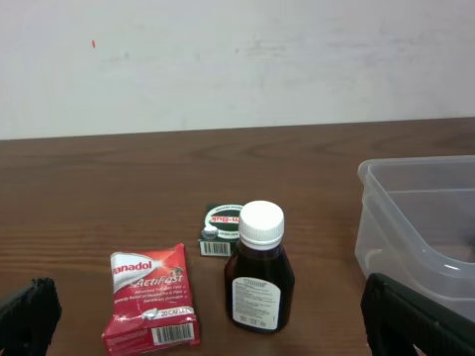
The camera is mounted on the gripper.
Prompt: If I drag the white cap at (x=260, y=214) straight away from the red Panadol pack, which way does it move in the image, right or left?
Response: Right

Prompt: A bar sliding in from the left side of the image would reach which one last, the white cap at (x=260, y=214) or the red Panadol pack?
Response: The white cap

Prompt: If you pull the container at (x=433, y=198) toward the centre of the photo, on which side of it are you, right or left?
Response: Left

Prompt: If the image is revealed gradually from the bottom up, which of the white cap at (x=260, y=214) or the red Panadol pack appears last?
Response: The white cap

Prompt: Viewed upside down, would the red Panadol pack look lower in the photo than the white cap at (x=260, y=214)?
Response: No

